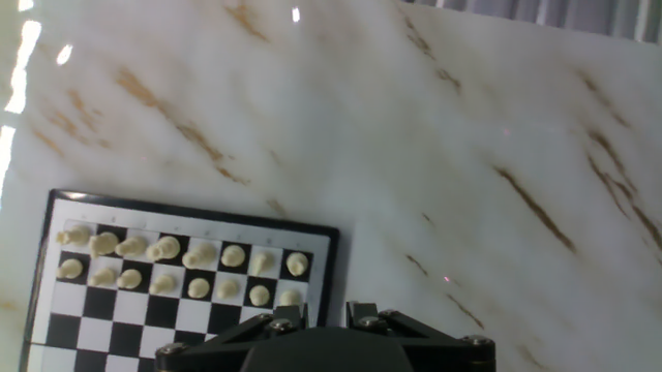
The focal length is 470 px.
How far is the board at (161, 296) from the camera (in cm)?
33.5
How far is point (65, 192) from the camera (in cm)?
34.0
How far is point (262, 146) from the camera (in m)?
0.355
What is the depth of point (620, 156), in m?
0.364
